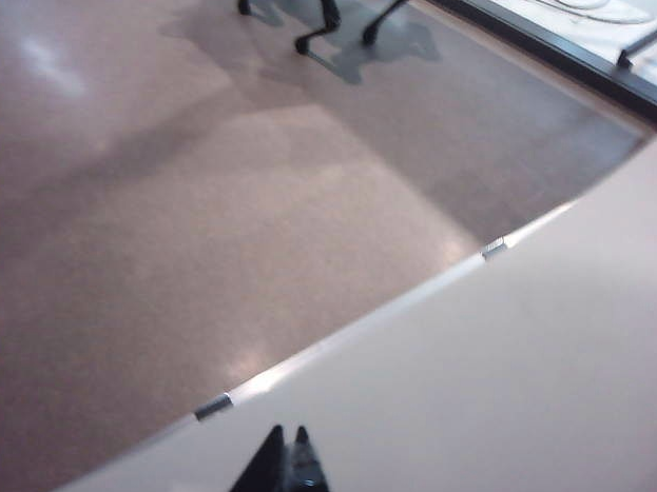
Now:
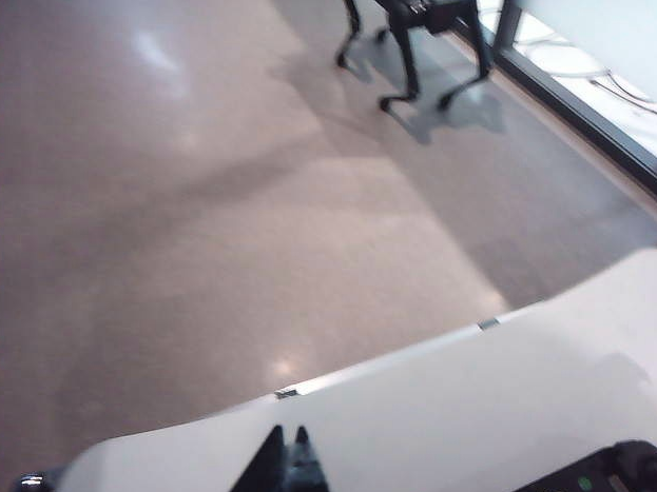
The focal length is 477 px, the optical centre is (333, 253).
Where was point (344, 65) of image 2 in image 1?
[247, 12]
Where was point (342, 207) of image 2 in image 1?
[271, 166]
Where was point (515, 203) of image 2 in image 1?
[467, 132]
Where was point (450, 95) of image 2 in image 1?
[373, 27]
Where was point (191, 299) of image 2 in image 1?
[96, 306]
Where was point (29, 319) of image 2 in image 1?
out of view
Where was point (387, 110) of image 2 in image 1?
[305, 52]
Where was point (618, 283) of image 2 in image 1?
out of view
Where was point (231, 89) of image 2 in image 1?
[117, 53]
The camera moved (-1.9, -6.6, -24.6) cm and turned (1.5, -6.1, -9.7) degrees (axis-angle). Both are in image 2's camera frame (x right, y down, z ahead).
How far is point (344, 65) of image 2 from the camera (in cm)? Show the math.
Same point in image 1: (247, 12)
Lens distortion: small
With the camera's turn undone = (247, 12) rotated by (-1.5, 6.1, 9.7) degrees = (339, 23)
Disparity in y = 23 - 65 = -42 px
Pixels from centre = 23 - 253 = -230 px
Depth = (focal length × move down - pixels from centre × move ahead) / disparity = (477 × (-6.6) - (-230) × (-24.6)) / (-42) = (-3148.2 - 5658) / (-42) = -8806.2 / (-42) = 209.7 cm
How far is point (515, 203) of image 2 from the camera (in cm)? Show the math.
Same point in image 1: (467, 132)
Lens distortion: small
With the camera's turn undone = (467, 132) rotated by (-1.5, 6.1, 9.7) degrees = (541, 170)
Disparity in y = 170 - 203 = -33 px
Pixels from centre = 170 - 253 = -83 px
Depth = (focal length × move down - pixels from centre × move ahead) / disparity = (477 × (-6.6) - (-83) × (-24.6)) / (-33) = (-3148.2 - 2041.8) / (-33) = -5190 / (-33) = 157.3 cm
